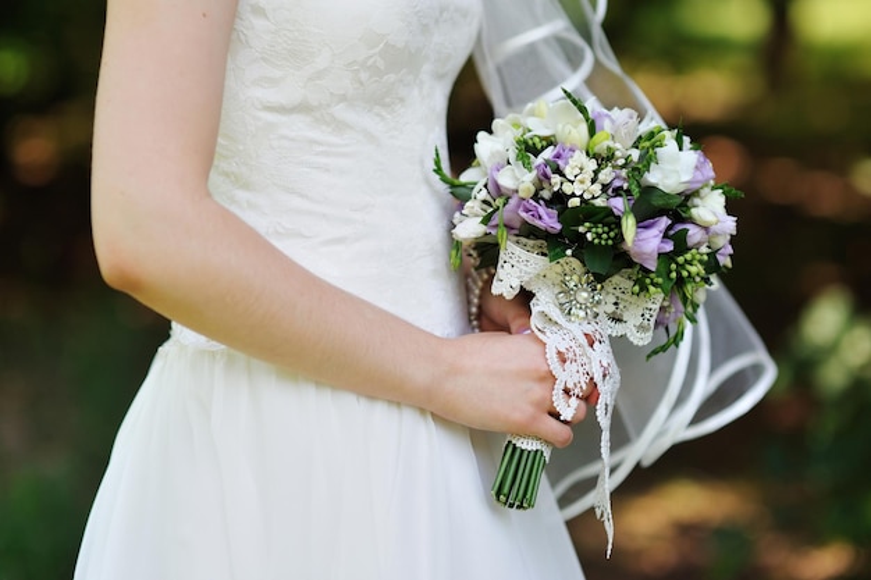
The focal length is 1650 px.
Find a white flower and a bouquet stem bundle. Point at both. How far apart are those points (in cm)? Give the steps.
White flower: pixel (558, 123), depth ≈ 118.8 cm
Bouquet stem bundle: pixel (518, 476), depth ≈ 117.5 cm
Gap in the image plane ≈ 25.5 cm
Depth gap = 118.8 - 117.5 = 1.3 cm
Total distance = √(gap in the image plane² + depth gap²) = √(25.5² + 1.3²) = 25.5 cm
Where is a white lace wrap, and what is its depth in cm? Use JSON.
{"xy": [578, 335], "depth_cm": 117.2}
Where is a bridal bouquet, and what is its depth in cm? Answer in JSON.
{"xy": [589, 246], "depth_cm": 115.3}
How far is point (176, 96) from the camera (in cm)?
101.9
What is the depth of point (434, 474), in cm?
115.0
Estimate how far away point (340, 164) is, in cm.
116.1
